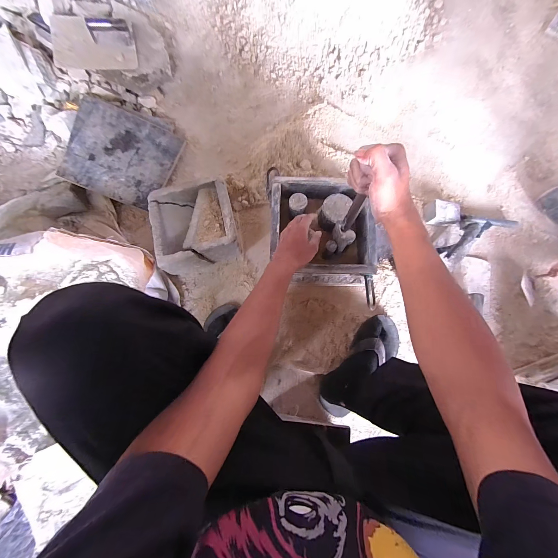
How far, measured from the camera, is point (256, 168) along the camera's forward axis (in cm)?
73.4

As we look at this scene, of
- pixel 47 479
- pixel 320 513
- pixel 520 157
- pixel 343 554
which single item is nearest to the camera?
pixel 343 554

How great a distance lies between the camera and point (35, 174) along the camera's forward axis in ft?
2.417

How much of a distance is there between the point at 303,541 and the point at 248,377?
150 millimetres

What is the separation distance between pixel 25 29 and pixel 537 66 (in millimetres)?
1558

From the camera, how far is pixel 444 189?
2.391ft

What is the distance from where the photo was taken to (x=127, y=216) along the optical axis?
72.1 centimetres

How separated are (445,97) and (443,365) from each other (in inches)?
35.54

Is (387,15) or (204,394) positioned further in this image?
(387,15)

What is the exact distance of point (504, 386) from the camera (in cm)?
25.1

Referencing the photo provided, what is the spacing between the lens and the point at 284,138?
2.358 feet

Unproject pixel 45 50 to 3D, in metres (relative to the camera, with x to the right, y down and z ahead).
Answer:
(-0.686, -0.670, 0.732)

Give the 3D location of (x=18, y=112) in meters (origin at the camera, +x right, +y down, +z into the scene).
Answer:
(-0.761, -0.487, 0.729)

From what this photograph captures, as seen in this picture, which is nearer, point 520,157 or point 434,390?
point 434,390

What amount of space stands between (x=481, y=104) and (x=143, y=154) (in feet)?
3.435

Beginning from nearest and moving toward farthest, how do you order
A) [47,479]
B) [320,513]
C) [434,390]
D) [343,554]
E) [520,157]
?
[343,554] < [320,513] < [434,390] < [47,479] < [520,157]

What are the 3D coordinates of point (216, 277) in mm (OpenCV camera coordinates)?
(-172, -5, 684)

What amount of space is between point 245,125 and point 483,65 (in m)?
0.793

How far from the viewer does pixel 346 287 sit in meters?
0.669

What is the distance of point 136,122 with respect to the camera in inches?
27.99

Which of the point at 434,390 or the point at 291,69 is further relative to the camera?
the point at 291,69

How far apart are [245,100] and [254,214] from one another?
387mm

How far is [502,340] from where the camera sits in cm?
65.5
